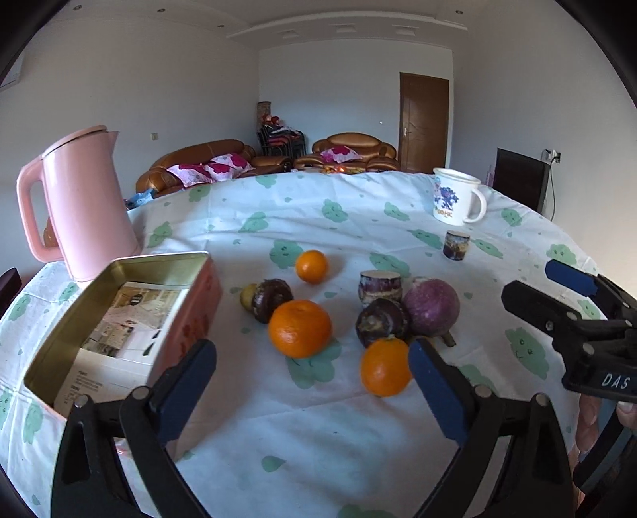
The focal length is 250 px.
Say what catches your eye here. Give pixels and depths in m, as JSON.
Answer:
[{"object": "purple turnip", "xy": [432, 306], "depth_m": 0.163}, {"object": "open pink tin", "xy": [120, 319], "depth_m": 0.204}, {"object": "bigger orange", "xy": [299, 328], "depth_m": 0.164}, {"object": "cloth", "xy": [319, 438], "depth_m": 0.123}]

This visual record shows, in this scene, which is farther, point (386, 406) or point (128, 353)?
point (128, 353)

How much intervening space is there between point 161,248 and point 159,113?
2.916 m

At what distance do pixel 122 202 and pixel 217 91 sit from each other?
376.7cm

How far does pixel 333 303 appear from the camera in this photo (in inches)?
9.08

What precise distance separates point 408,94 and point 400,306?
4.493 m

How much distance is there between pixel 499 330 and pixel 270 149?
4203 millimetres

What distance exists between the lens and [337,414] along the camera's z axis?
0.449 feet

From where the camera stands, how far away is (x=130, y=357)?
6.49 inches

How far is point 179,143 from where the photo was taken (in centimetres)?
244.2

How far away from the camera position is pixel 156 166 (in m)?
2.091

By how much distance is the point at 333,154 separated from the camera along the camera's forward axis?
321.9cm

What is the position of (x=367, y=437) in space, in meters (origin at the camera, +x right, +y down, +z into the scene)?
(0.034, 0.101, 0.122)

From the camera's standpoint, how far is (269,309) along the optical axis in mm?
197

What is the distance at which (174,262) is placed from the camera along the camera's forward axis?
9.17 inches

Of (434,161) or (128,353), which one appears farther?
(434,161)

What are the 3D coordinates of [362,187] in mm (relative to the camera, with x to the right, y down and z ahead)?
(101, -169, 455)

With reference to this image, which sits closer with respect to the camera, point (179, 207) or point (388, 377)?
point (388, 377)
